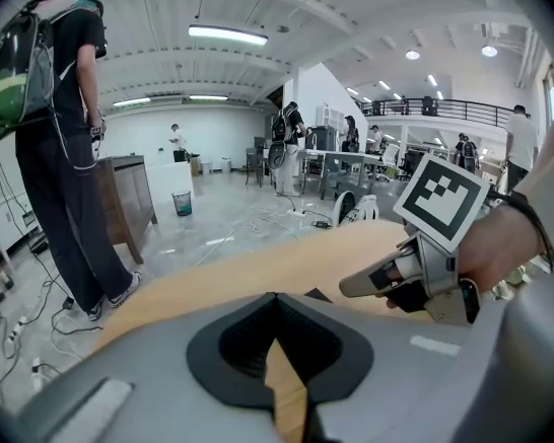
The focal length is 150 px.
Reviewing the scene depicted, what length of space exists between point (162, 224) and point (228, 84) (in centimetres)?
428.1

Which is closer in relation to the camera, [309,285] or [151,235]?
[309,285]

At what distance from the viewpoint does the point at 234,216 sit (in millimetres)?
1711

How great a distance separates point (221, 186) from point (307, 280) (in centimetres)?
321.7

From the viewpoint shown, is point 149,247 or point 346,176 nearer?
point 149,247

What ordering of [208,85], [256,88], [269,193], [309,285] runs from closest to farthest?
1. [309,285]
2. [269,193]
3. [208,85]
4. [256,88]

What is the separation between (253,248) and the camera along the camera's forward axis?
45.67 inches

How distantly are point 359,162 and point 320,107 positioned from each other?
3.14m

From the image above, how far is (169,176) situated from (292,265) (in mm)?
2499

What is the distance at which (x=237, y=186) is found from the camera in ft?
10.28

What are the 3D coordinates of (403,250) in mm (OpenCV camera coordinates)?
(123, 29, 124)

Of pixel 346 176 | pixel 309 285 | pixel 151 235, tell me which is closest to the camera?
pixel 309 285

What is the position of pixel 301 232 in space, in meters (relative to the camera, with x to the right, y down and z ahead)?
(0.233, 0.104, 1.415)

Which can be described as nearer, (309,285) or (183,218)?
(309,285)

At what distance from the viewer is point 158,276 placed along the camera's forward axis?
82.3 centimetres

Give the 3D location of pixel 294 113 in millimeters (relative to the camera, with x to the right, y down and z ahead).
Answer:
(276, -1649, 2022)

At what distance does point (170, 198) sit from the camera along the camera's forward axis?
2.12m

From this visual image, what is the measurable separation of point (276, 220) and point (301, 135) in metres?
1.50

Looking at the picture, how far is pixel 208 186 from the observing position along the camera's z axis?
10.300 feet

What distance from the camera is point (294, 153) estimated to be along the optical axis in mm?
2316

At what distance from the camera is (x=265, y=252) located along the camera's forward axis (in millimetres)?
386

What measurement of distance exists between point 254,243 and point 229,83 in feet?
15.28

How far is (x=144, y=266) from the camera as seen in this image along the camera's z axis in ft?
2.88
